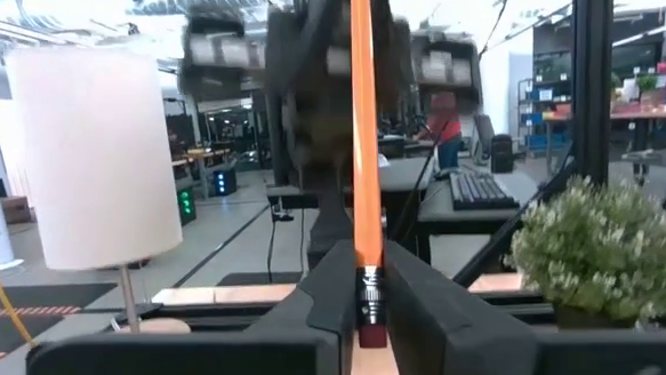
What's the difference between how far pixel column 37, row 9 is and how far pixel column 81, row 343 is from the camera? 4.3 m
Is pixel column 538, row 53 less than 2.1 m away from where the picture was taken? no
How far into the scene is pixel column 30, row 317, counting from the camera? 2.6 m
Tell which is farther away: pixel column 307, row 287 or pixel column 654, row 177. pixel column 654, row 177
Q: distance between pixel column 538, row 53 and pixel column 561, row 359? 5.4 m
